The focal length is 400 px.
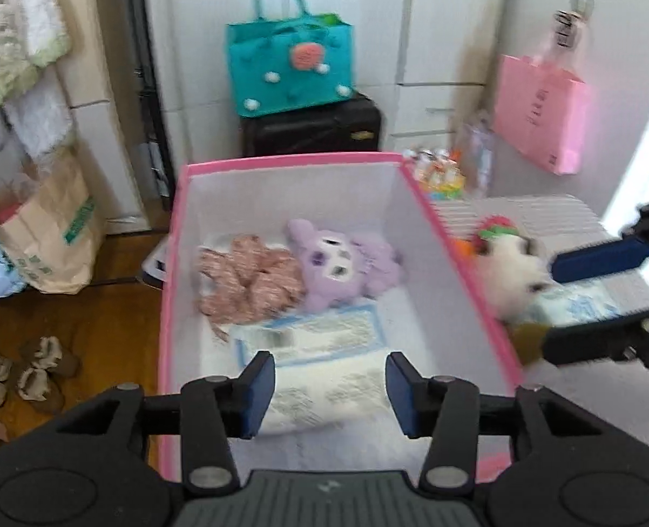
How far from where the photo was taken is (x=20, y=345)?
1011mm

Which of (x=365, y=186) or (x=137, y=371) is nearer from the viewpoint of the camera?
(x=365, y=186)

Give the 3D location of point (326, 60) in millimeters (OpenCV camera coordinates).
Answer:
(4, -478, 863)

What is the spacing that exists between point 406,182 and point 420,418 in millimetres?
287

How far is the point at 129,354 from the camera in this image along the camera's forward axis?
1046 millimetres

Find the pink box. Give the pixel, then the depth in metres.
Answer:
[459,264], 0.281 metres

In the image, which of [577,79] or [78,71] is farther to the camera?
[78,71]

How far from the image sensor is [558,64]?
0.854 metres

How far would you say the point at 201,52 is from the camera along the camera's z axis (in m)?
0.916

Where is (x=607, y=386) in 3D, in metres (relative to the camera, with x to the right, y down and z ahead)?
(0.287, 0.125, 0.321)

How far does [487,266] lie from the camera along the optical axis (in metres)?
0.358

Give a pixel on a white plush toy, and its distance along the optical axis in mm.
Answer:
(513, 275), 343 mm

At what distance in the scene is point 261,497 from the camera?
2.10 inches

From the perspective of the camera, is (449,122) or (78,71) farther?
(449,122)

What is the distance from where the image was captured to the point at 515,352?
325 millimetres

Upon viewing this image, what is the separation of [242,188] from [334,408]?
21.4 centimetres

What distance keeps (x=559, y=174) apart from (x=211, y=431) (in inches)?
46.44

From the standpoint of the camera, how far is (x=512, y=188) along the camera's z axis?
1.223 m

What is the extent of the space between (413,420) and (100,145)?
1.300 meters
